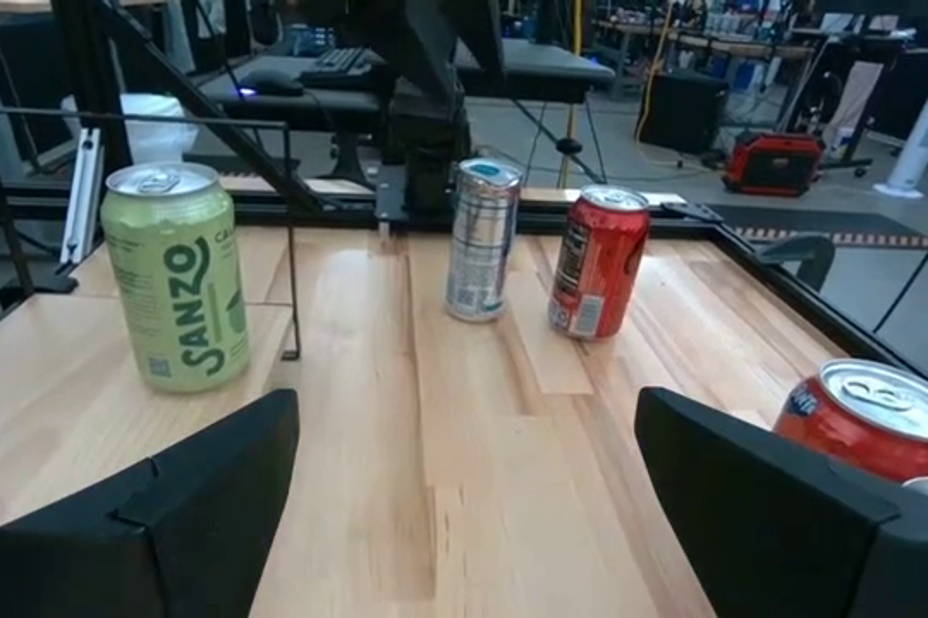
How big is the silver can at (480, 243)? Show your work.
Real span: about 13.7 cm
Edge pixels: (472, 319), (491, 160)
Apparent span = sqrt((491 - 472)^2 + (319 - 160)^2) = 160 px
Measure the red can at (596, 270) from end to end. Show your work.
Real span: about 12.7 cm
Edge pixels: (580, 336), (617, 188)
Apparent span = sqrt((617 - 580)^2 + (336 - 188)^2) = 153 px
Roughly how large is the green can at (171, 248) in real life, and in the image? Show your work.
Real span: about 12.9 cm
Edge pixels: (161, 164), (188, 392)
Apparent span = sqrt((188 - 161)^2 + (392 - 164)^2) = 230 px
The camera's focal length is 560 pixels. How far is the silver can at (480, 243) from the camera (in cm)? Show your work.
Depth = focal length * real span / apparent span = 560 * 13.7 / 160 = 48.0 cm
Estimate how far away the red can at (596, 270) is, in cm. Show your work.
Depth = focal length * real span / apparent span = 560 * 12.7 / 153 = 46.5 cm
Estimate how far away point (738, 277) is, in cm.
61.9
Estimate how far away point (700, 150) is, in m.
4.242
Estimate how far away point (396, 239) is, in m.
0.649
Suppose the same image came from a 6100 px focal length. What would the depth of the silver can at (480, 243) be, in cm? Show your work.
Depth = focal length * real span / apparent span = 6100 * 13.7 / 160 = 522.3 cm
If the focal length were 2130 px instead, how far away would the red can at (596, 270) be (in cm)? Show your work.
Depth = focal length * real span / apparent span = 2130 * 12.7 / 153 = 176.8 cm
